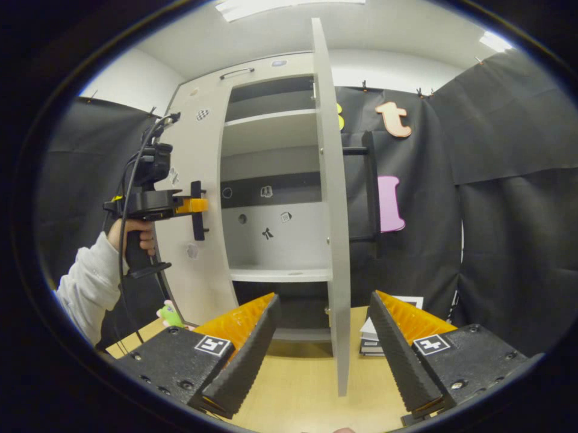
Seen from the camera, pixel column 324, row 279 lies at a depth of 15.6 inches.
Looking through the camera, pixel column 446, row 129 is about 28.7 inches away.
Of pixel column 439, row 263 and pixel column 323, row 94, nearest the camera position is pixel column 323, row 94.
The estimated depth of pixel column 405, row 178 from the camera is 32.4 inches.
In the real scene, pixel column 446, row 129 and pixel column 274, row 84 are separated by 39.5 inches, point to point.
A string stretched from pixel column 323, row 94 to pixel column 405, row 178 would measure 34.8 inches.
